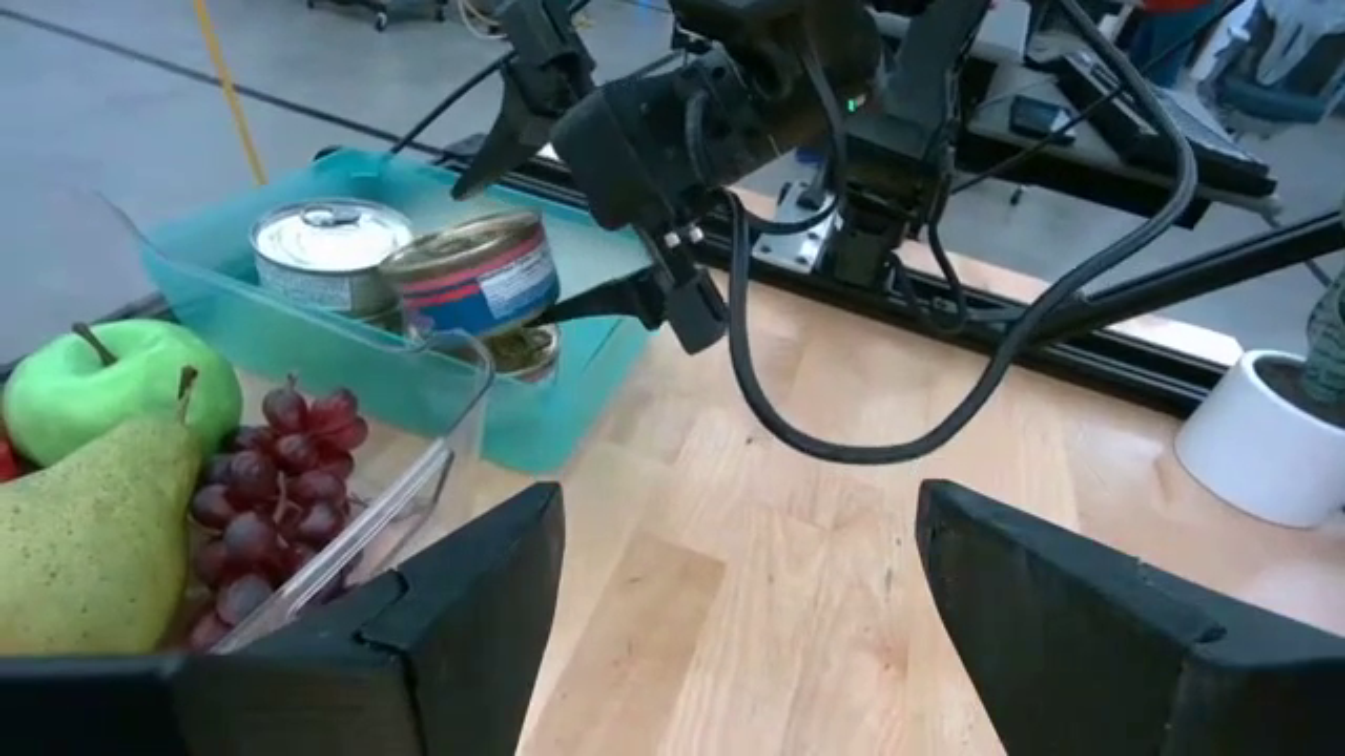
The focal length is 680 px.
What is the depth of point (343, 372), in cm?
35.0
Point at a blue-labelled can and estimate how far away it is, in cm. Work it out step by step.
Location: (471, 274)
Opposite edges: (402, 304), (551, 254)
Apparent size = sqrt((551 - 402)**2 + (304 - 254)**2) = 157 px
True size ~ 7.8 cm
Distance from the camera = focal length * true size / apparent size = 680 * 7.8 / 157 = 33.8 cm
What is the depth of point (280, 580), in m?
0.249
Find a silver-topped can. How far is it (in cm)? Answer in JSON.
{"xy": [326, 238], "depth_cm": 38.1}
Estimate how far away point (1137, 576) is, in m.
0.070
